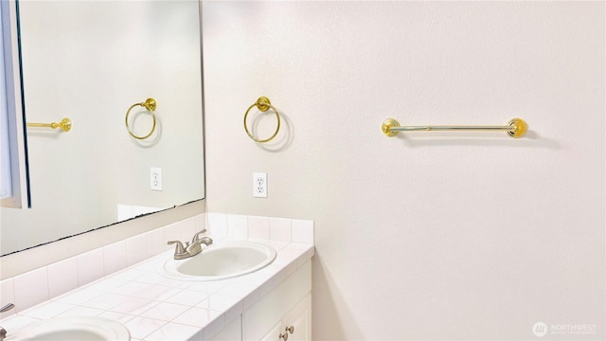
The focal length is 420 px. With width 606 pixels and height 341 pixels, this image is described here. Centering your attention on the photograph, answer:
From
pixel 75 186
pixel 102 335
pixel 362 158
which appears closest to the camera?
pixel 102 335

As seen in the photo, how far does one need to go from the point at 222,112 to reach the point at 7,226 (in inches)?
37.3

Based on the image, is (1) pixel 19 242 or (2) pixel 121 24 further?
(2) pixel 121 24

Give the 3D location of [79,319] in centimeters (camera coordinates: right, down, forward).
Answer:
(-58, 39, 109)

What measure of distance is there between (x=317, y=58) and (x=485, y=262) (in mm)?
1001

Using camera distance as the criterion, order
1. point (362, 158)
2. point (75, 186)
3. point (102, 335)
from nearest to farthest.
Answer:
point (102, 335), point (75, 186), point (362, 158)

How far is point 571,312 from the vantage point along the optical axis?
4.75ft

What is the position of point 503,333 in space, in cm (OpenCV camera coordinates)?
(73, 59, 153)

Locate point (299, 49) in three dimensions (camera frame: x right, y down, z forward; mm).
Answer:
(-13, -491, 1712)

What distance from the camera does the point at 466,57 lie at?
4.88 ft

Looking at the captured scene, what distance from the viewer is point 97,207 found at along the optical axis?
1.45m

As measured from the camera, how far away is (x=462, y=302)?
61.6 inches

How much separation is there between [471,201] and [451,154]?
182mm

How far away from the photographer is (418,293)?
1612 mm

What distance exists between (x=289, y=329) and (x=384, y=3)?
4.16ft

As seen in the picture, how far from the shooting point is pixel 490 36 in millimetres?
1455

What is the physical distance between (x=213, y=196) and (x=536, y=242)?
132cm

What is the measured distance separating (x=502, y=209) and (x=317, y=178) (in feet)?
2.28

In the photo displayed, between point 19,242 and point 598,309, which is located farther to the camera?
point 598,309

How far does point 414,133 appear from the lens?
1575mm

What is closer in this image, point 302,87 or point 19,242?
point 19,242

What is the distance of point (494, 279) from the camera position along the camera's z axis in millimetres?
1518

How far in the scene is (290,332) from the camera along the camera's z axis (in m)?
1.57
